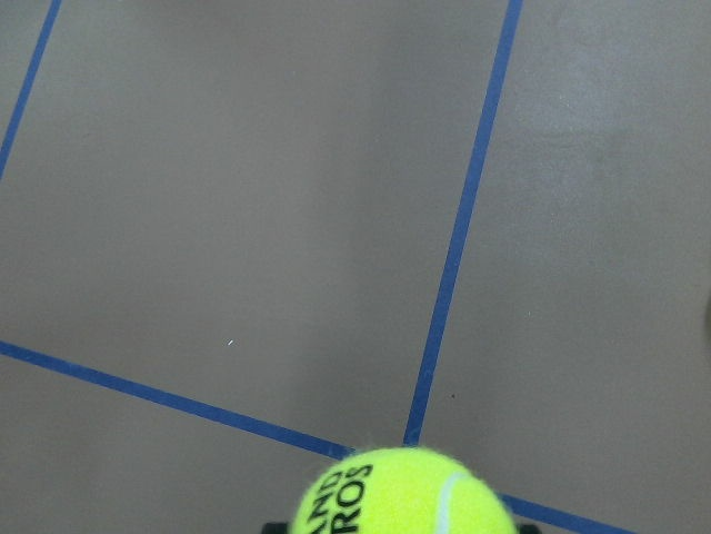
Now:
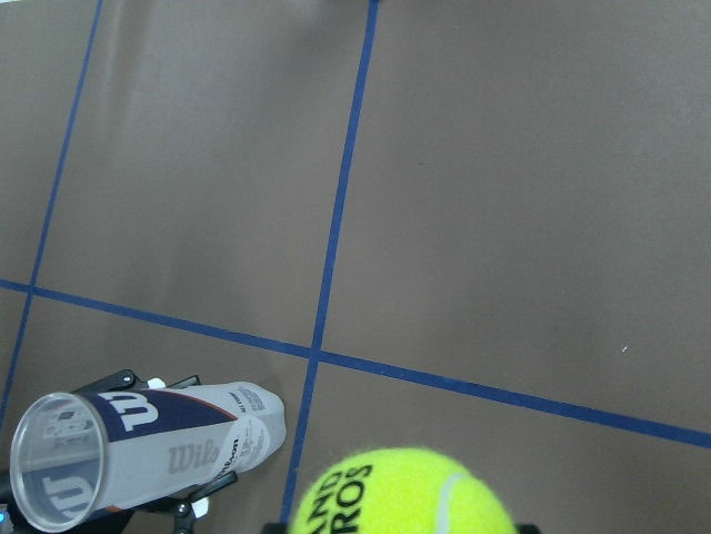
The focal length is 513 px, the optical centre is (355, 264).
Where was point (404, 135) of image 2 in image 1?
[74, 104]
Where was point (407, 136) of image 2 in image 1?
[76, 105]
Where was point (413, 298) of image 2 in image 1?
[54, 277]
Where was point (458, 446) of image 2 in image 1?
[71, 433]
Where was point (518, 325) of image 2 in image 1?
[145, 312]
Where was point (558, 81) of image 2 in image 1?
[220, 70]
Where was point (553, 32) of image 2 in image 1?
[225, 20]
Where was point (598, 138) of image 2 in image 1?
[244, 132]
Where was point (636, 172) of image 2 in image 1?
[270, 170]
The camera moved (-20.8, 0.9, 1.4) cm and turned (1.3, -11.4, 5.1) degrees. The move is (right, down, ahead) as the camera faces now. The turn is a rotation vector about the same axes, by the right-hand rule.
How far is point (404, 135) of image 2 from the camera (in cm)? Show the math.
In image 1: (74, 104)
Lens distortion: small
Without the rotation = (74, 104) rotated by (-1.3, 11.4, -5.1) degrees = (185, 148)
Shift in x = 185 - 404 = -219 px
Pixels from centre = 185 - 355 = -170 px
Depth = (focal length * move right - pixels from centre * move ahead) / shift = (513 * (-20.8) - (-170) * 1.4) / (-219) = (-10670.4 - (-238)) / (-219) = -10432.4 / (-219) = 47.6 cm
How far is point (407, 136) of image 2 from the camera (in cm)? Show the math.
In image 1: (76, 105)
Lens distortion: small
Without the rotation = (76, 105) rotated by (-1.3, 11.4, -5.1) degrees = (187, 149)
Shift in x = 187 - 407 = -220 px
Pixels from centre = 187 - 355 = -168 px
Depth = (focal length * move right - pixels from centre * move ahead) / shift = (513 * (-20.8) - (-168) * 1.4) / (-220) = (-10670.4 - (-235.2)) / (-220) = -10435.2 / (-220) = 47.4 cm
